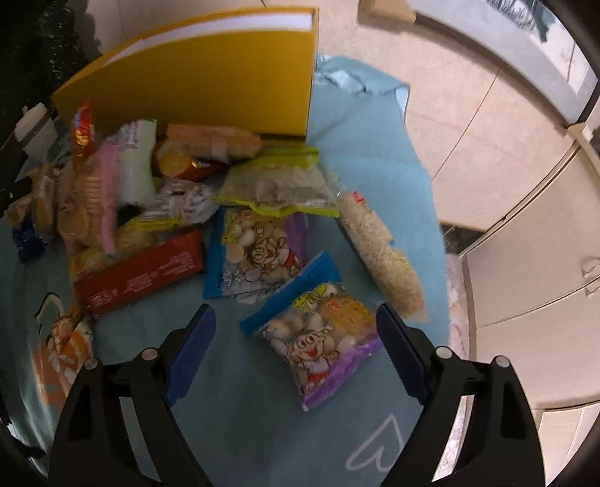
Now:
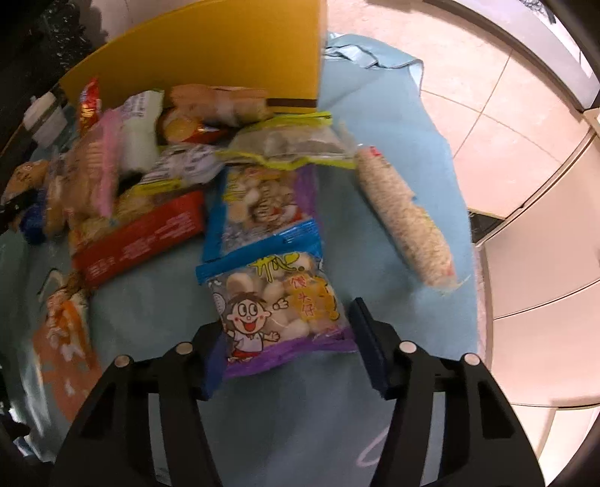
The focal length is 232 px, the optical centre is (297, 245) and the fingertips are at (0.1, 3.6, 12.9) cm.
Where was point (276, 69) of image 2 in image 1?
[268, 106]
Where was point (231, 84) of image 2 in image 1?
[224, 121]
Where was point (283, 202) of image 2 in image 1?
[276, 245]
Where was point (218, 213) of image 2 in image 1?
[217, 253]
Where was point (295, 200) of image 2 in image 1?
[287, 244]
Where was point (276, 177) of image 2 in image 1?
[269, 219]
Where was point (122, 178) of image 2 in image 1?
[120, 209]
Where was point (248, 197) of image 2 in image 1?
[244, 238]
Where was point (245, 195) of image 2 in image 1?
[242, 237]
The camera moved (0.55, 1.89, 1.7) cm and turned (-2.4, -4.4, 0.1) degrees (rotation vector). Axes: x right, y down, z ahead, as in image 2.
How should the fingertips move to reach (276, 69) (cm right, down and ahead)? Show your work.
Same point in image 1: (268, 106)
Lens distortion: too large to triangulate
Estimated depth ≈ 14.5 cm
Right of the camera ≈ -1.7 cm
Down from the camera ≈ -14.1 cm
Offset = (right, down, depth) - fingertips = (-1.7, -14.1, 14.5) - (0.1, 3.6, 12.9) = (-1.8, -17.7, 1.6) cm
Would the fingertips close on that exact spot? no
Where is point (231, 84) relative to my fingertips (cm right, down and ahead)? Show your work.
Same point in image 1: (224, 121)
Lens distortion: too large to triangulate
Estimated depth ≈ 16.0 cm
Right of the camera ≈ -5.8 cm
Down from the camera ≈ -14.1 cm
Offset = (right, down, depth) - fingertips = (-5.8, -14.1, 16.0) - (0.1, 3.6, 12.9) = (-5.9, -17.7, 3.1) cm
Would the fingertips close on that exact spot? no
